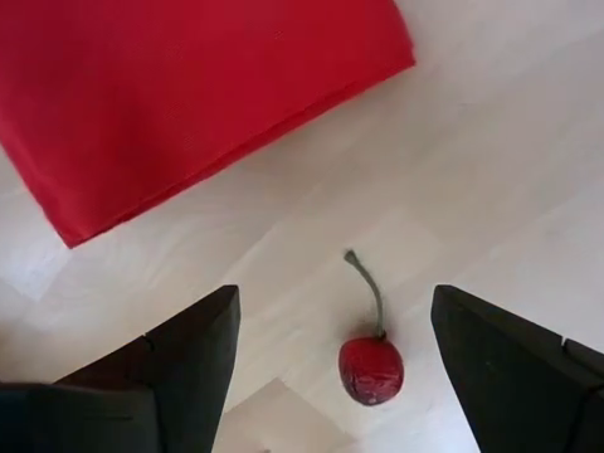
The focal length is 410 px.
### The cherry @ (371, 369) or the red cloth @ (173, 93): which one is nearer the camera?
red cloth

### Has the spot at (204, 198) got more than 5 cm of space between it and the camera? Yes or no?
Yes.

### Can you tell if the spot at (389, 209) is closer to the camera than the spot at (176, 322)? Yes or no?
No.

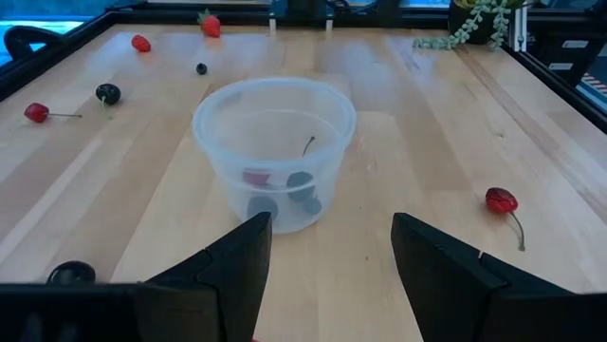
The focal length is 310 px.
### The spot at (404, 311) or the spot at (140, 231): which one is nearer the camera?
spot at (404, 311)

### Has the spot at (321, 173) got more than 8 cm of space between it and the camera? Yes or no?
Yes.

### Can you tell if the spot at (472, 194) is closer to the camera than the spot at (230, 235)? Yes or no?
No.

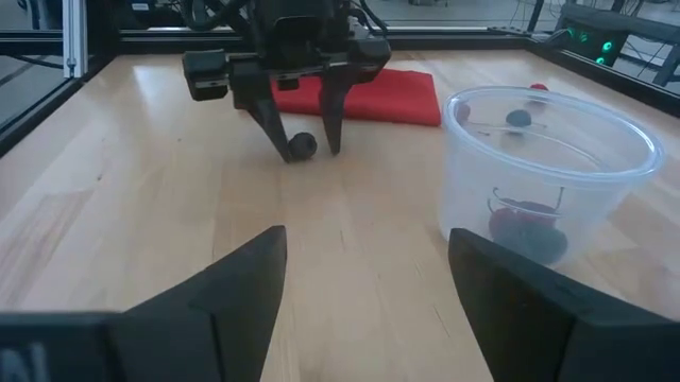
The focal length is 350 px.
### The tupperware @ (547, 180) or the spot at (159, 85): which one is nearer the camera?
tupperware @ (547, 180)

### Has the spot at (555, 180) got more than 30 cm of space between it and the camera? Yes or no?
No.

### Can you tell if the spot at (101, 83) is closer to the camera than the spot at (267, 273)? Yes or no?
No.

